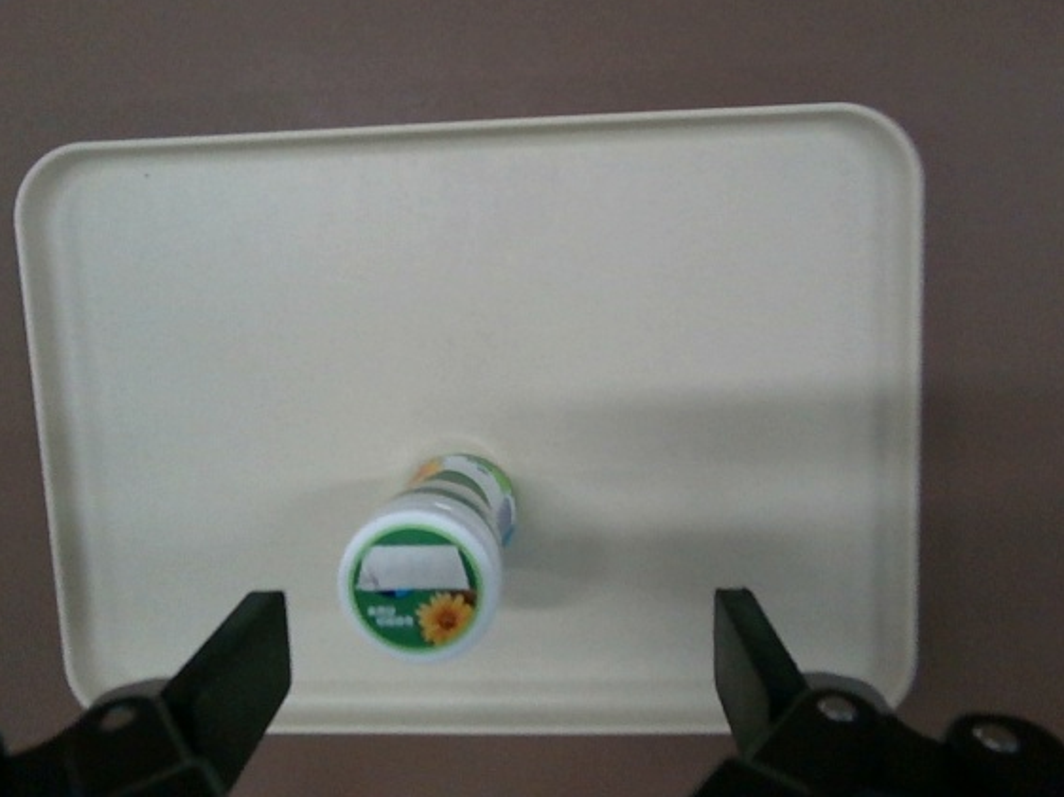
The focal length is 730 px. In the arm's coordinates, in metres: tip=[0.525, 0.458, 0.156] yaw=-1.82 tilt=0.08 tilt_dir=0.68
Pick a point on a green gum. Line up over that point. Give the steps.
Green gum: at (423, 572)
Going straight down, the gripper lands at: (554, 434)
Offset right in the image ≈ -0.035 m
Offset up in the image ≈ -0.022 m
Image right, in the arm's axes = (cos(yaw), sin(yaw)) = (cos(-1.82), sin(-1.82)) = (-0.247, -0.969)
Image up, in the arm's axes = (-sin(yaw), cos(yaw)) = (0.969, -0.247)
Move = offset right · image right + offset up · image up = -0.035 · (-0.247, -0.969) + (-0.022) · (0.969, -0.247) = (-0.013, 0.039) m
New position = tip + move = (0.525, 0.458) + (-0.013, 0.039) = (0.512, 0.497) m
Distance to move = √((-0.013)² + 0.039²) = 0.041 m
Lined up before the move (within 0.02 m)? 0.041 ≥ 0.02, so no
